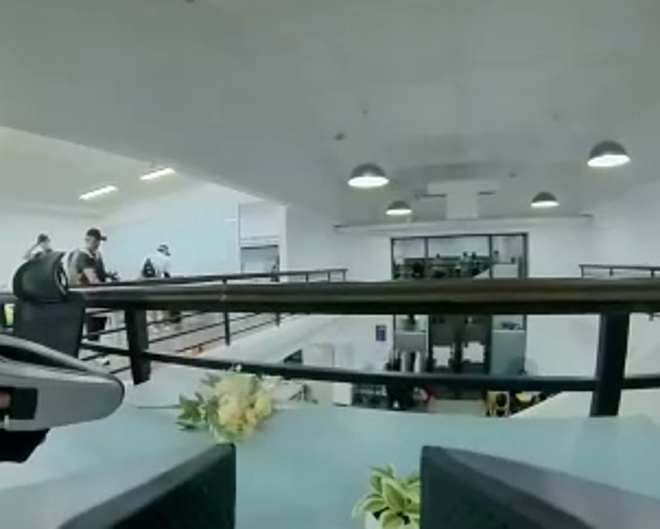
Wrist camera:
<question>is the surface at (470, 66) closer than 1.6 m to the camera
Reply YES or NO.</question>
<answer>NO</answer>
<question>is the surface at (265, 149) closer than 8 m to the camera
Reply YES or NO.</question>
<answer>YES</answer>
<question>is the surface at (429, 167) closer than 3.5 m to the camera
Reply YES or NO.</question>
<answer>NO</answer>
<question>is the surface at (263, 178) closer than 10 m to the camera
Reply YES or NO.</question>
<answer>YES</answer>
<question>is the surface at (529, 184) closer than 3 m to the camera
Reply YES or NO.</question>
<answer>NO</answer>
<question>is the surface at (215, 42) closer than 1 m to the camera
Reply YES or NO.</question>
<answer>NO</answer>
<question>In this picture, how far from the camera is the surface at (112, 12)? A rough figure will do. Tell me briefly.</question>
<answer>Around 1.9 m.</answer>
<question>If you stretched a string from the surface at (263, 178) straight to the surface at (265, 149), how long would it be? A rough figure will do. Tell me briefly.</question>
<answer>approx 0.4 m</answer>
